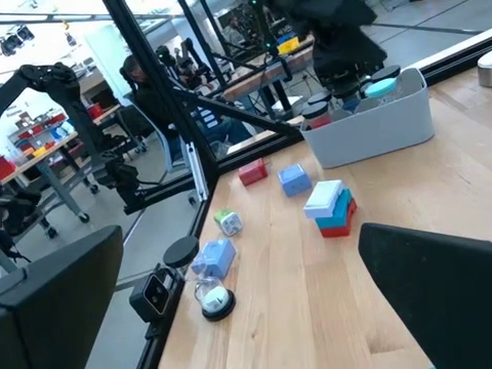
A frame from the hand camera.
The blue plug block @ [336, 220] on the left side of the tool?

No

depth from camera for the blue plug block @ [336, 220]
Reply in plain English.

Estimated at 41.2 cm.

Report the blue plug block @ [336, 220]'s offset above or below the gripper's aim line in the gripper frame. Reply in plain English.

Go 13.2 cm down.

